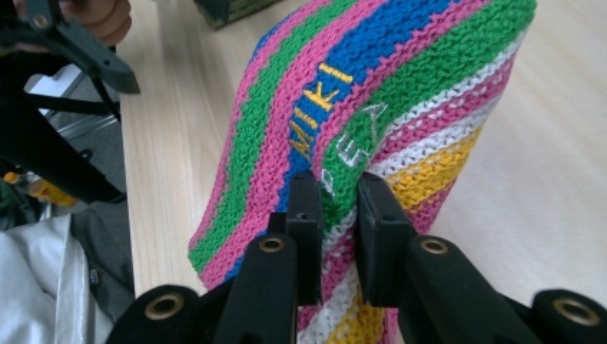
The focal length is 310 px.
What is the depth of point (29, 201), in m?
1.051
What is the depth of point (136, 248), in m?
0.218
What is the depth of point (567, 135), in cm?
17.7
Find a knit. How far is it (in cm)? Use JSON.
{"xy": [378, 75], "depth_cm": 8.2}
